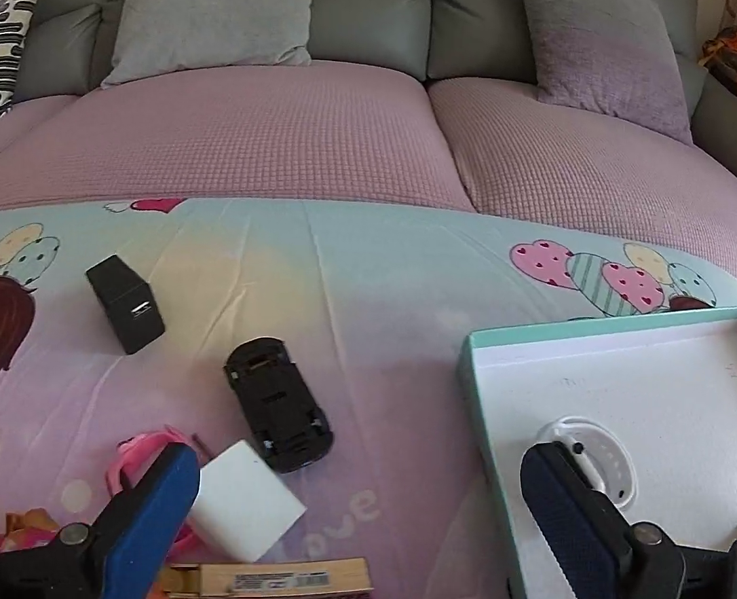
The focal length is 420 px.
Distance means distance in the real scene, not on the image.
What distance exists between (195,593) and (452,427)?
0.148 metres

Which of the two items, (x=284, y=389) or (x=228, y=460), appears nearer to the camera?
(x=228, y=460)

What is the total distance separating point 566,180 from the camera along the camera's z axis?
43.9 centimetres

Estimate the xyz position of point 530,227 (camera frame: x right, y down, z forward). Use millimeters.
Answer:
(143, -65, 348)

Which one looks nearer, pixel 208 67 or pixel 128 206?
pixel 128 206

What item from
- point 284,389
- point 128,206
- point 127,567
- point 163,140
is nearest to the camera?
point 127,567

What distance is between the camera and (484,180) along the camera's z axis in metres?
0.458

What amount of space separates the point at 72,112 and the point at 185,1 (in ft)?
0.936

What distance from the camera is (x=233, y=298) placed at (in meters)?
0.258

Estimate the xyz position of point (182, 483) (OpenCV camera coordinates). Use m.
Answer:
(-0.048, 0.046, 0.092)

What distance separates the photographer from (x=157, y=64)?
0.605 m

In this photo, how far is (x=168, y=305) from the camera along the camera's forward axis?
25.1 cm

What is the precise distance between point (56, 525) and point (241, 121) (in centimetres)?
46.8

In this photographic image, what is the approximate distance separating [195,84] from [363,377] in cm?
58.7

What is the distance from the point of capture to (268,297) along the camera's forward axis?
0.853 ft

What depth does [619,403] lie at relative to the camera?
0.217 meters

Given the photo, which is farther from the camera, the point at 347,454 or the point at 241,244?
the point at 241,244

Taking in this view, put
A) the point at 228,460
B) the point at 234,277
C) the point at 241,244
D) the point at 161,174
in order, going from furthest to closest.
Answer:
the point at 161,174 > the point at 241,244 > the point at 234,277 > the point at 228,460

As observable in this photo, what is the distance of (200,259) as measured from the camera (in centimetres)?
28.1

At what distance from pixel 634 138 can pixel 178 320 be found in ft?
2.441

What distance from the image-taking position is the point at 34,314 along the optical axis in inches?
9.12

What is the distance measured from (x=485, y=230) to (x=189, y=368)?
248 millimetres

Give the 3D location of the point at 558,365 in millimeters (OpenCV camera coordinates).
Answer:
(117, 39, 235)
